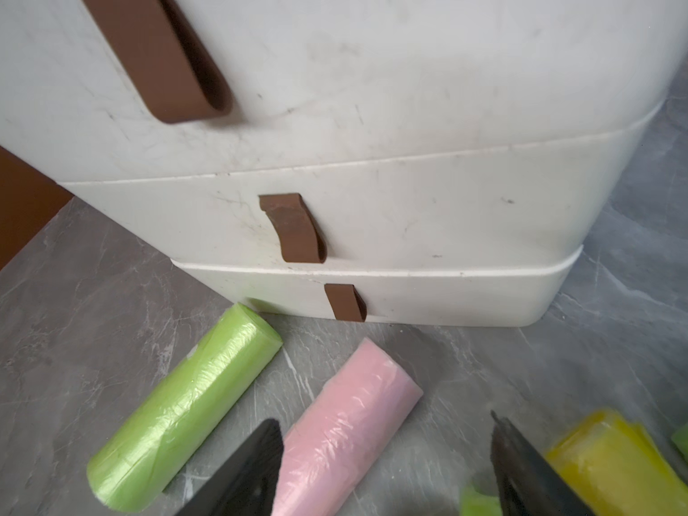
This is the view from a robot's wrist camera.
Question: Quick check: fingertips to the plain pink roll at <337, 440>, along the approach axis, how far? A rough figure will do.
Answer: about 5 cm

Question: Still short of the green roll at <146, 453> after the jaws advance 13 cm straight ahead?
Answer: nope

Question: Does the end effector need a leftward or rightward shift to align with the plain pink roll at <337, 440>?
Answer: left

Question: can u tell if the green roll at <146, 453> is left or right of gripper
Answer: left

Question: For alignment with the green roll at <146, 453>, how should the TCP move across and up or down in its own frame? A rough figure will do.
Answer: left by 15 cm, down by 10 cm

